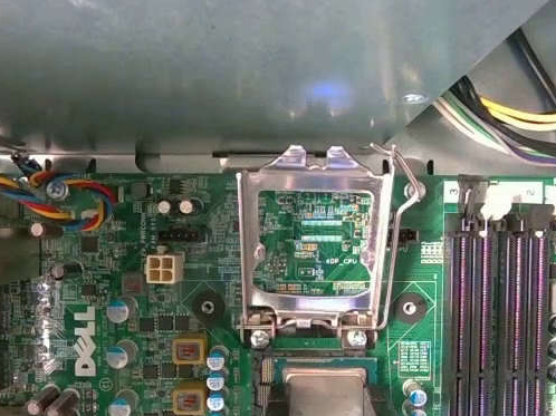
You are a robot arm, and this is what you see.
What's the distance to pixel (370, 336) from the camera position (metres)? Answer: 0.158 m
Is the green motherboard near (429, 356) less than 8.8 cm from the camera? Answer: no
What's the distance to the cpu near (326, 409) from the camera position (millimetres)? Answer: 152 mm
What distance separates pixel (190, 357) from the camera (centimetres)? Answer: 15.5 cm
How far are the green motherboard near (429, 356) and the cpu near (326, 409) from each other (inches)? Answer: 1.7 in
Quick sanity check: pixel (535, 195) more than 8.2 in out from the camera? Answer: no
